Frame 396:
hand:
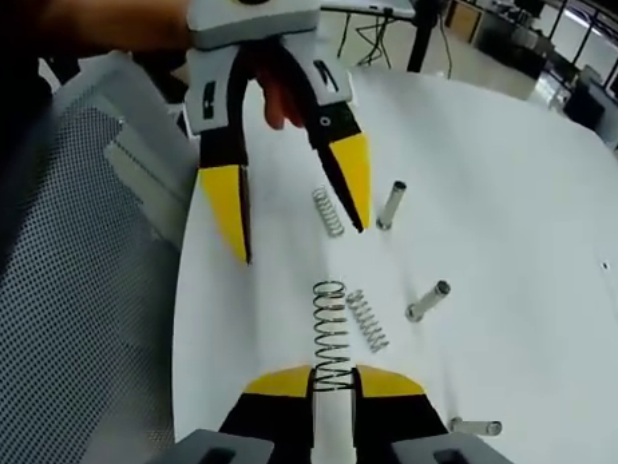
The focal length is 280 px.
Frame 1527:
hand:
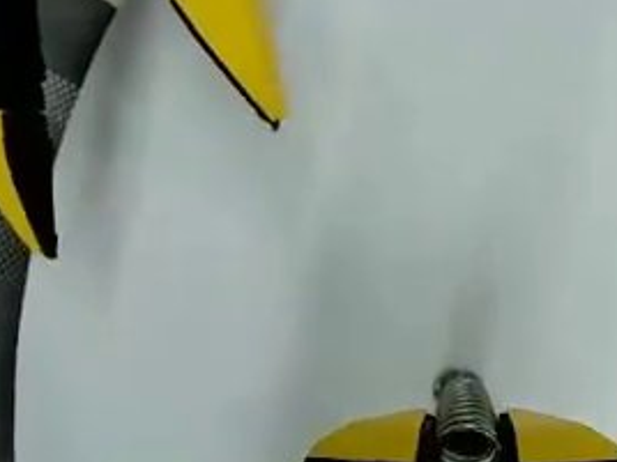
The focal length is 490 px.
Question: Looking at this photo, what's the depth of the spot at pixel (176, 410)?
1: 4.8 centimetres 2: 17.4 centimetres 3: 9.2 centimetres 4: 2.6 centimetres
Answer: 2

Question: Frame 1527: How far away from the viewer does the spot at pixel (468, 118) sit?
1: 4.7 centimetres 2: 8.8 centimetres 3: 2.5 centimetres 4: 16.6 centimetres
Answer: 4

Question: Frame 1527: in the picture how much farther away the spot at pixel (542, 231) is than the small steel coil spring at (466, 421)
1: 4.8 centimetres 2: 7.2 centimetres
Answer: 1

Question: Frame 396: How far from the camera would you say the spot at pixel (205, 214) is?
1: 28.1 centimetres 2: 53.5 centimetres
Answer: 1

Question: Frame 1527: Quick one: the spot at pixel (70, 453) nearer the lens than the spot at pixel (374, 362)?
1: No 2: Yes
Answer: 1

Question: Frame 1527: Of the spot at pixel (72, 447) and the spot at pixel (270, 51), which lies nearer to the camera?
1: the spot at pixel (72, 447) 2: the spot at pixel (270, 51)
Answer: 2

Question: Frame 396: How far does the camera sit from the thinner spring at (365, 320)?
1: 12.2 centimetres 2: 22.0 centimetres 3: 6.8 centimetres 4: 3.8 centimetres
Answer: 2

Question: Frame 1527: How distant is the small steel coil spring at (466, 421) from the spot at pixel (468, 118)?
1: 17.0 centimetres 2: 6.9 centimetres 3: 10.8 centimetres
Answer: 3

